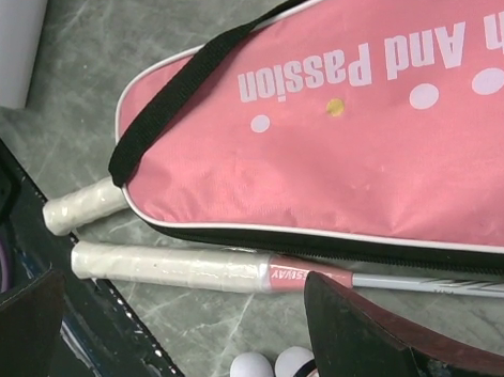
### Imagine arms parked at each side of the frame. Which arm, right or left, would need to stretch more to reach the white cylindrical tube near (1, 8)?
right

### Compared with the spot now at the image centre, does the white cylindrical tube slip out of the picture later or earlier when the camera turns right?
earlier

